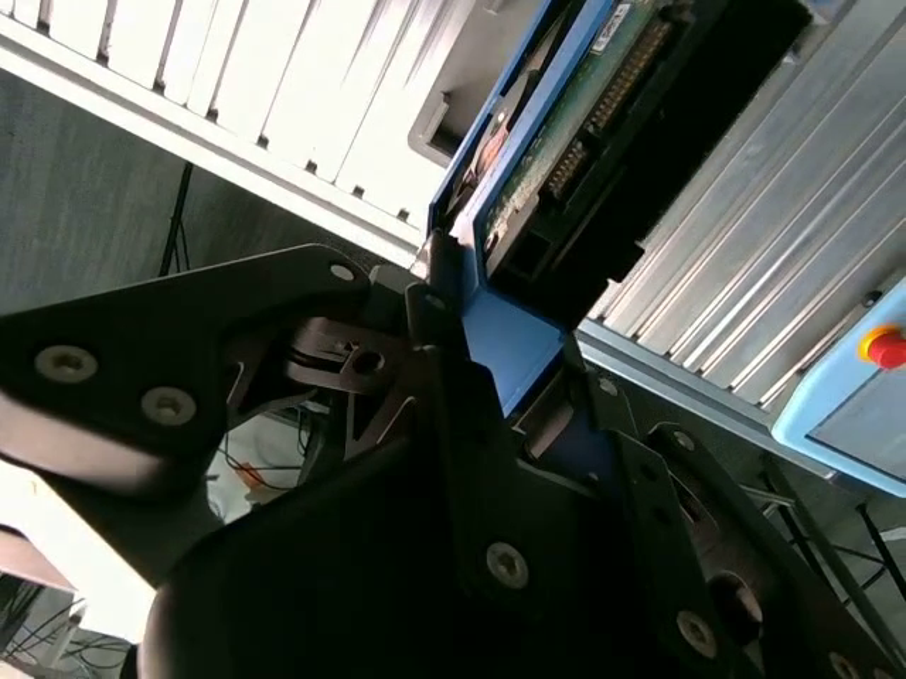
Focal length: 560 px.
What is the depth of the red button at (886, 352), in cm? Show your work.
Physical size ≈ 3.0 cm
Opposite edges: (886, 331), (886, 368)
Size in pixels = 368 - 331 = 37 px
Depth = focal length * physical size / size in pixels = 560 * 3.0 / 37 = 45.4 cm
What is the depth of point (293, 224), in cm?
125.3
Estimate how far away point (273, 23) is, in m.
0.378
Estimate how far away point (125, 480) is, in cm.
6.6
